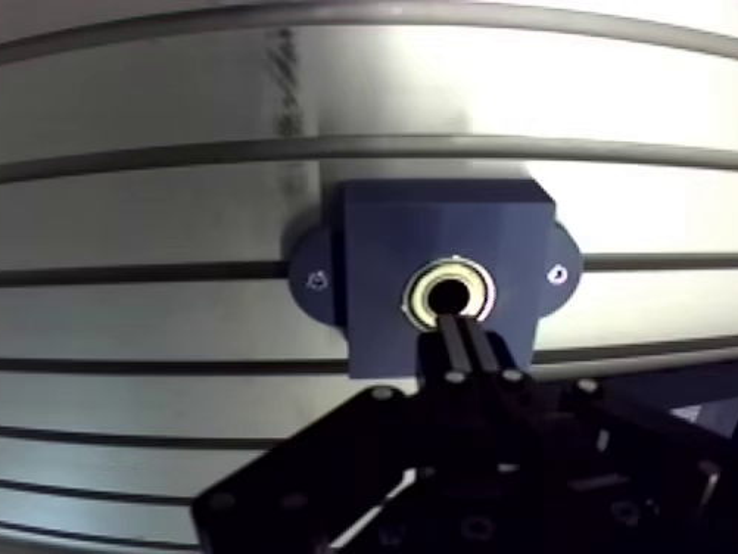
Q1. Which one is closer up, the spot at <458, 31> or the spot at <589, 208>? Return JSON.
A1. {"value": "spot at <458, 31>"}

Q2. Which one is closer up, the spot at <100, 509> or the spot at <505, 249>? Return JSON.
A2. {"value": "spot at <505, 249>"}

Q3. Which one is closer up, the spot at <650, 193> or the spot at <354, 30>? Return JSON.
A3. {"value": "spot at <354, 30>"}

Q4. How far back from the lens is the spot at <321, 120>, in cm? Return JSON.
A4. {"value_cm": 19.6}

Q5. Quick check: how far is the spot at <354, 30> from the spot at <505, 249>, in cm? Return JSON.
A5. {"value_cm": 9.4}

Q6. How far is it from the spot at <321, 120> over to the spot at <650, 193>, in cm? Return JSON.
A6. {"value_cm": 13.8}

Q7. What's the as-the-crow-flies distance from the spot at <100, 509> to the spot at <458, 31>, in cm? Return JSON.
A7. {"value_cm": 32.4}

